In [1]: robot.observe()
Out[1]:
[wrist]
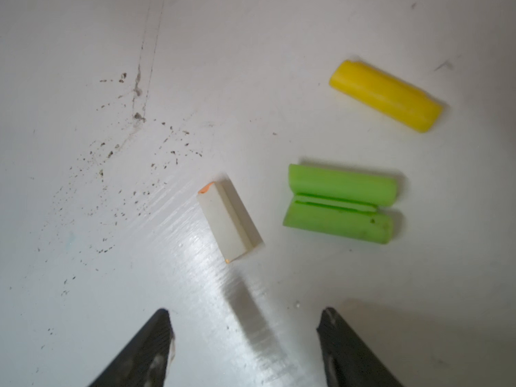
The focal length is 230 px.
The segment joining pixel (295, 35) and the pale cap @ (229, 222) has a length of 9.4 cm.
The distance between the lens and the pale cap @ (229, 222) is 12.0 cm.
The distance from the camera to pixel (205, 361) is 12.1 cm.
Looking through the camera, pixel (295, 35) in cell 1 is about 11.6 cm away.
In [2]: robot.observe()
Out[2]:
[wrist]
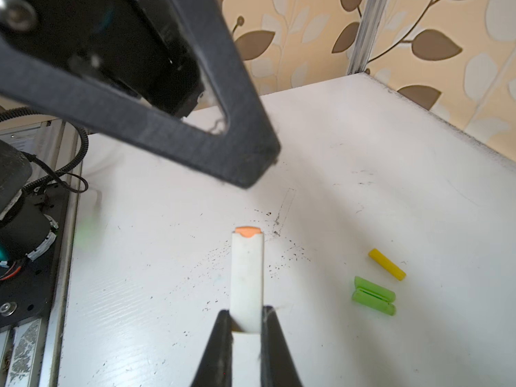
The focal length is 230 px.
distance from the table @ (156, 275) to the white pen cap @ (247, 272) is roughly 23.3 cm
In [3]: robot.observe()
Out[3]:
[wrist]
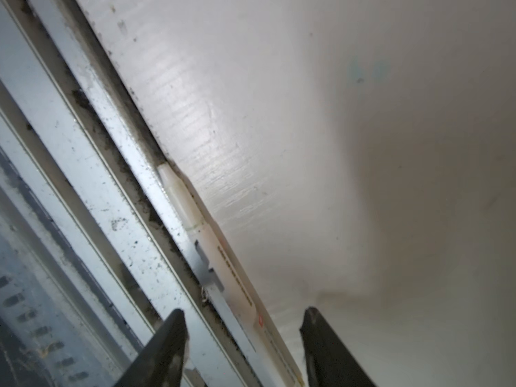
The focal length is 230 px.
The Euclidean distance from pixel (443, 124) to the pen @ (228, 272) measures 9.6 cm.
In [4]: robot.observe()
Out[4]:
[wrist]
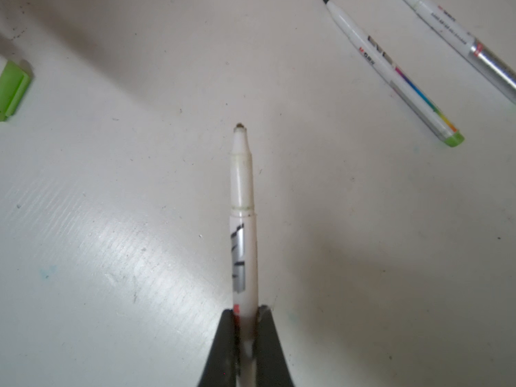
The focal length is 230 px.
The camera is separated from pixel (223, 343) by 7.3 cm.
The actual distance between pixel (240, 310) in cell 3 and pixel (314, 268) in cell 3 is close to 3.8 cm.
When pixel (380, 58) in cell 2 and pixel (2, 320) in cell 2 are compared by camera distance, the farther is pixel (380, 58) in cell 2.
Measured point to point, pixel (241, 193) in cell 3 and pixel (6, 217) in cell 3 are 11.5 cm apart.
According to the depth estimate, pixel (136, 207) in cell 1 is 14.0 cm from the camera.
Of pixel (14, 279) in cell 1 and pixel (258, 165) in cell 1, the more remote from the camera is pixel (14, 279) in cell 1.
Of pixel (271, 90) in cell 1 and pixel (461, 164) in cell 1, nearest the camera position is pixel (461, 164) in cell 1.
